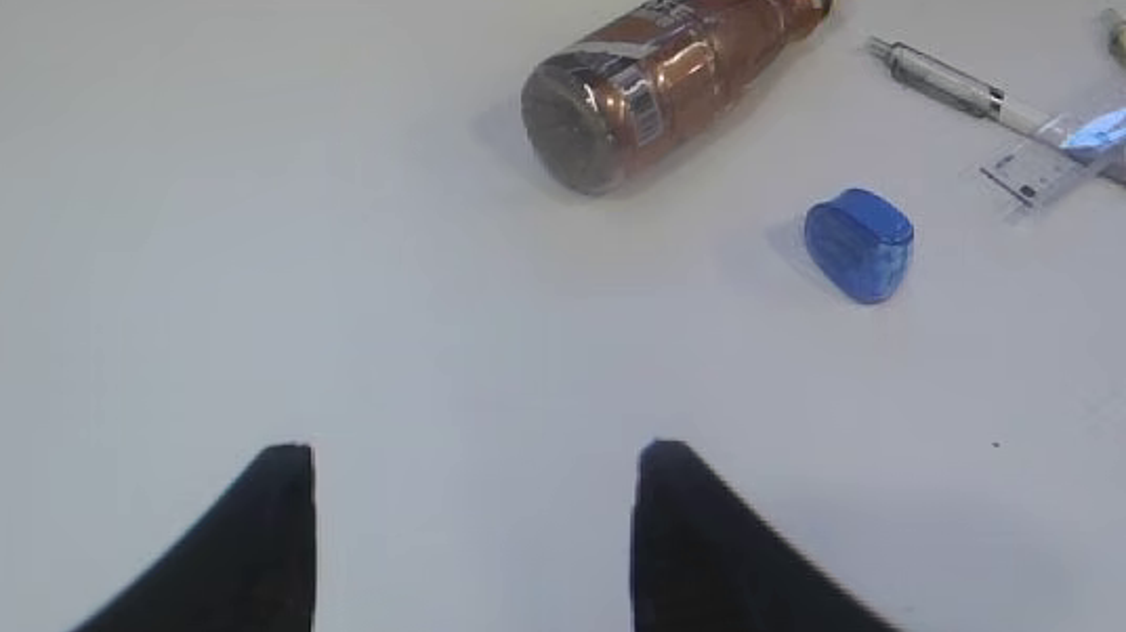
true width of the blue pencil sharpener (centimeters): 4.0
